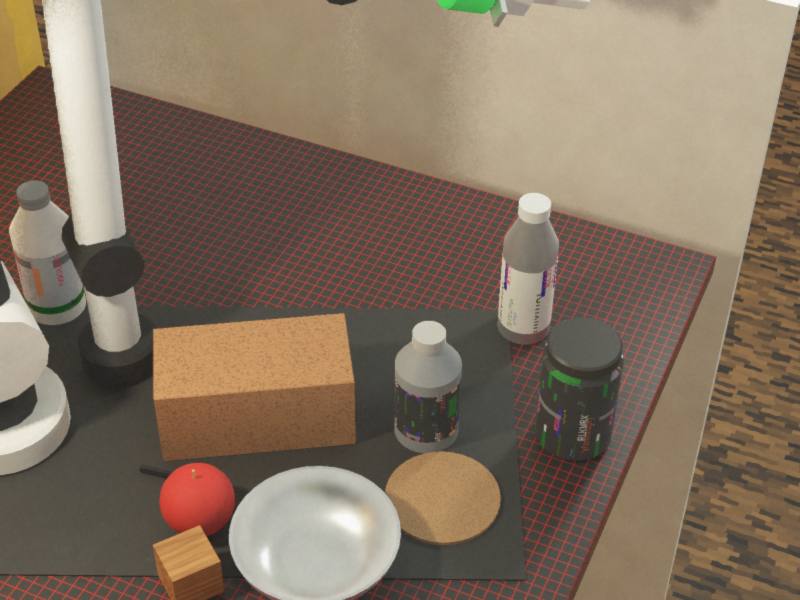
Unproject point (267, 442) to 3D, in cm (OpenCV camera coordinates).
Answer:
(-12.3, 13.2, 135.2)

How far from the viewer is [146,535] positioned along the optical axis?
4.237 feet

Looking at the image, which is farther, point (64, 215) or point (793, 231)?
point (793, 231)

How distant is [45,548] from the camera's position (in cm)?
128.0

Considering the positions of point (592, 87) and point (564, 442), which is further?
point (592, 87)

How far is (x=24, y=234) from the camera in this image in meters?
1.41

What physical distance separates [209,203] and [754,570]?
123.0 cm

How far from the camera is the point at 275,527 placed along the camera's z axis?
128.7cm

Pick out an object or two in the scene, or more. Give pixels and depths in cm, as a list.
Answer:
- bottle (44, 257): 142.0 cm
- box (253, 386): 130.7 cm

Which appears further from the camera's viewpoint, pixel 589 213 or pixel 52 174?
pixel 589 213

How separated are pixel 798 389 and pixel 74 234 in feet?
5.62

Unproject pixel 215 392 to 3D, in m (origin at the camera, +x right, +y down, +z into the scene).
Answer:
(-0.164, 0.082, 1.301)

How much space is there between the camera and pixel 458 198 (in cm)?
163.5

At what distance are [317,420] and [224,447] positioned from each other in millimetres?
91

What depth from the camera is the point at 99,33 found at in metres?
1.18

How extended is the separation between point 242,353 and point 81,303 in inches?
9.50

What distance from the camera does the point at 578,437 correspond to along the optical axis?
1330mm

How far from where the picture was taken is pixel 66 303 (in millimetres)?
1469
